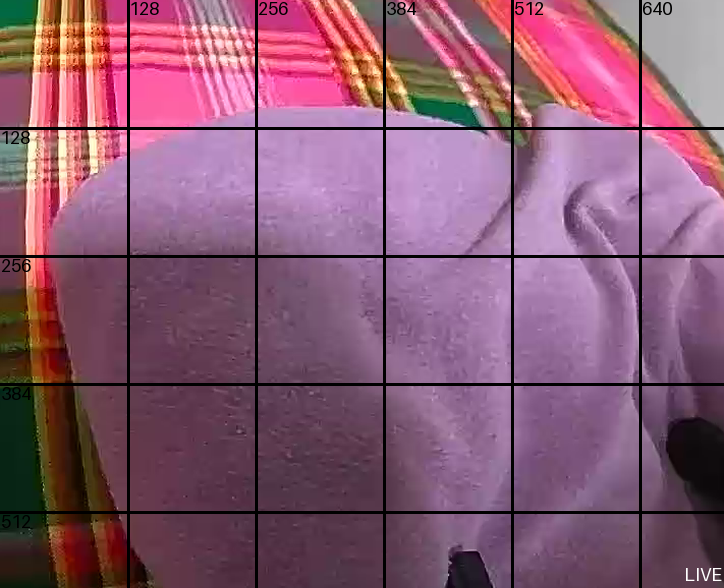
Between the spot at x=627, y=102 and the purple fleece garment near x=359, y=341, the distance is 0.361 m.
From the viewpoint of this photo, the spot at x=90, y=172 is 0.184 m away.
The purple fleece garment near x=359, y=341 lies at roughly 0.119 m from the camera.
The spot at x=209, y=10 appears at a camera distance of 0.263 m.
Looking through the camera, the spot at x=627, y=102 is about 0.394 m away.
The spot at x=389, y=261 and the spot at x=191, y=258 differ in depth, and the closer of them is the spot at x=191, y=258.
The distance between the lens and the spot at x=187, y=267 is 0.114 m.
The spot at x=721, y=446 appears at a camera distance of 0.149 m.
